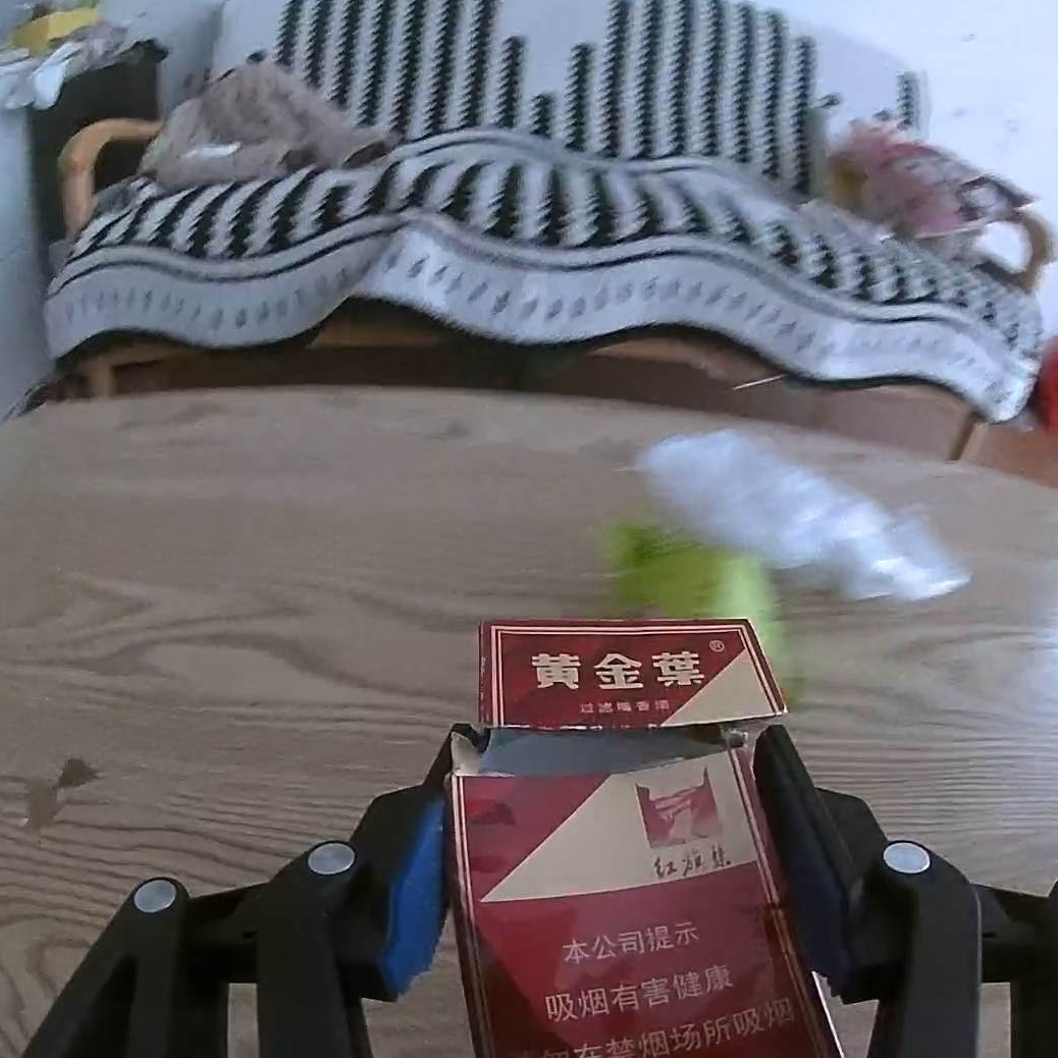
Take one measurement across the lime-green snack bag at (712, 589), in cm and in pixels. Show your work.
Actual size ≈ 6.6 cm
Edges: (610, 560), (778, 608)
Apparent size = sqrt((778 - 610)^2 + (608 - 560)^2) = 175 px
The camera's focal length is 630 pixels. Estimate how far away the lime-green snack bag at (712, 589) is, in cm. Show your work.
Distance = focal length * actual size / apparent size = 630 * 6.6 / 175 = 23.8 cm
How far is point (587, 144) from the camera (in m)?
1.01
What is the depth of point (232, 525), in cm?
27.0
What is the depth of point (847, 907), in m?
0.07
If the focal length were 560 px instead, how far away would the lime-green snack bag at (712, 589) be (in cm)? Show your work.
Distance = focal length * actual size / apparent size = 560 * 6.6 / 175 = 21.1 cm
